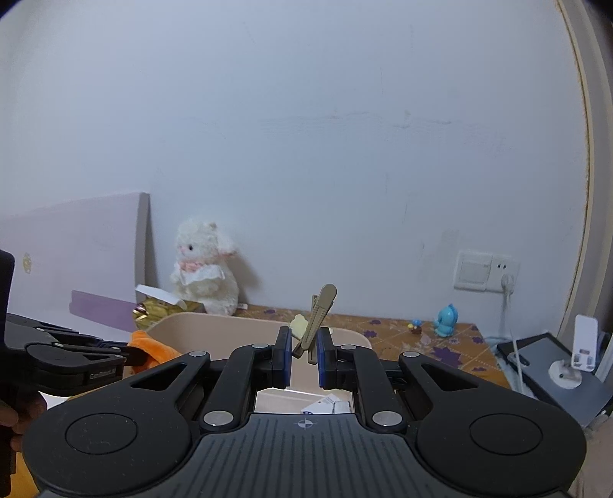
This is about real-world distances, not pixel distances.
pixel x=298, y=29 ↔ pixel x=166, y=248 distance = 0.669 meters
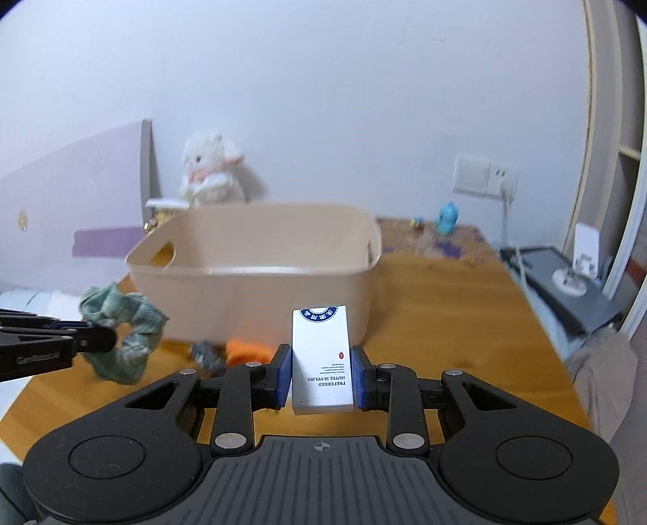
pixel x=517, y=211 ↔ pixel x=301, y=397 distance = 0.800 meters
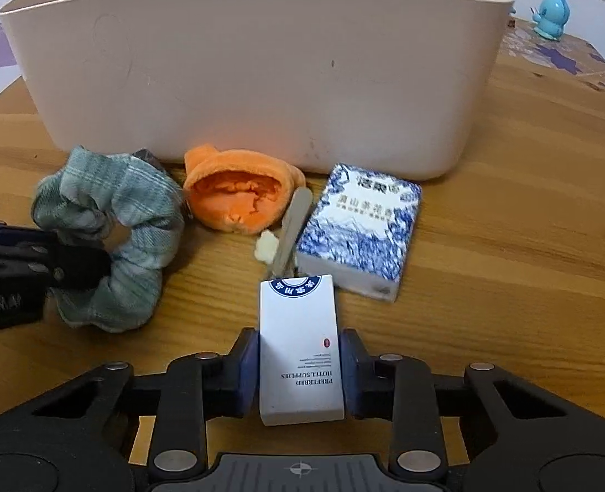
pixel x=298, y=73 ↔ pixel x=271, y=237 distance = 0.080 meters
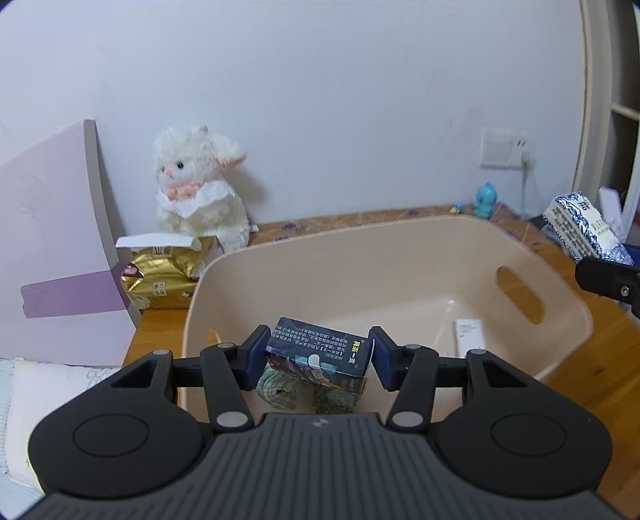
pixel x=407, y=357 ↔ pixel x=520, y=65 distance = 0.731 meters
